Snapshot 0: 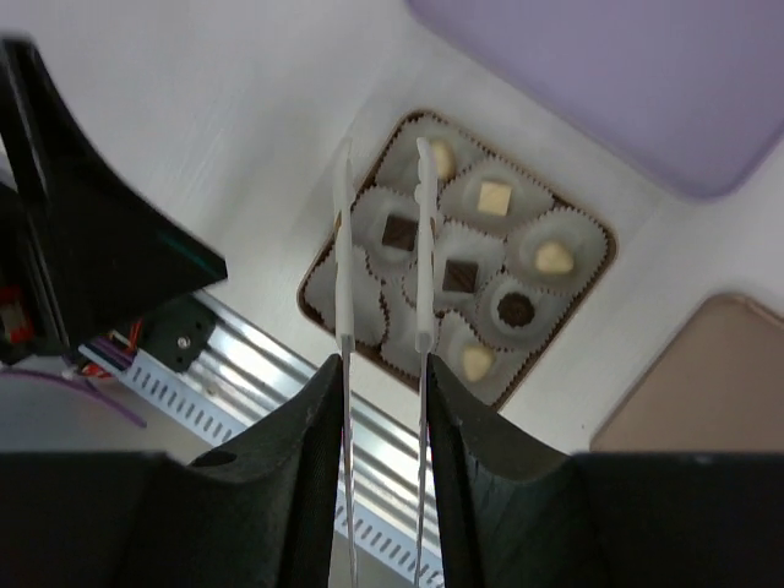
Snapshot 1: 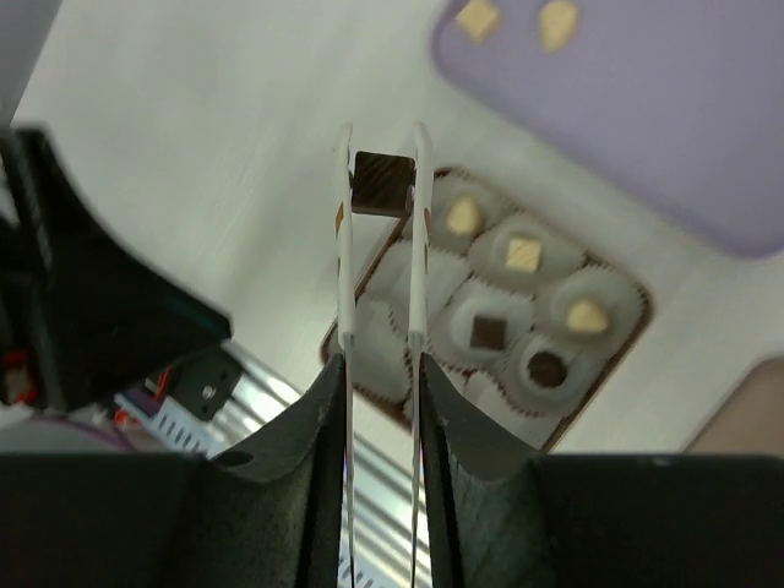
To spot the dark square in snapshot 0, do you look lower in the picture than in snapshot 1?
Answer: Yes.
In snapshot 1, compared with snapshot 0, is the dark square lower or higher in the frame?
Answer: Higher.
